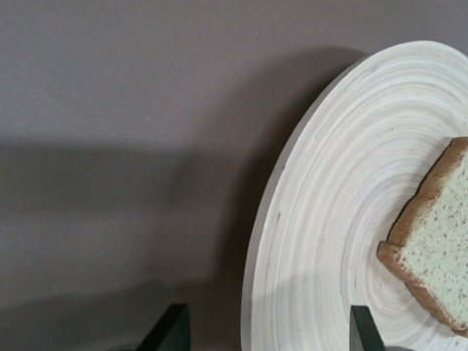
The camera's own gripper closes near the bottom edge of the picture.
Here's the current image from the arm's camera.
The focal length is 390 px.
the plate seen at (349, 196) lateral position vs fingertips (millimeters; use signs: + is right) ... +46
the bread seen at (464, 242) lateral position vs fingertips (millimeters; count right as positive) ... +143
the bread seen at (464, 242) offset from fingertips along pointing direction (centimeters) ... 13
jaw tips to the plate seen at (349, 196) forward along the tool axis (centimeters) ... 8
